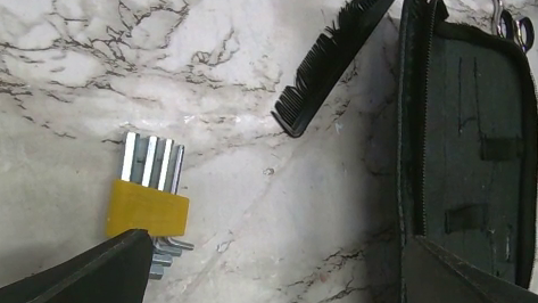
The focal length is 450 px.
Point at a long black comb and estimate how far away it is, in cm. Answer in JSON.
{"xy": [338, 46], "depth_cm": 24.7}
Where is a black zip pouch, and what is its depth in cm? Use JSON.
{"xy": [466, 97], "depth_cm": 30.5}
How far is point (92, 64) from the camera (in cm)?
17.7
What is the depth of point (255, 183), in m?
0.221
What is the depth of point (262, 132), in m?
0.222
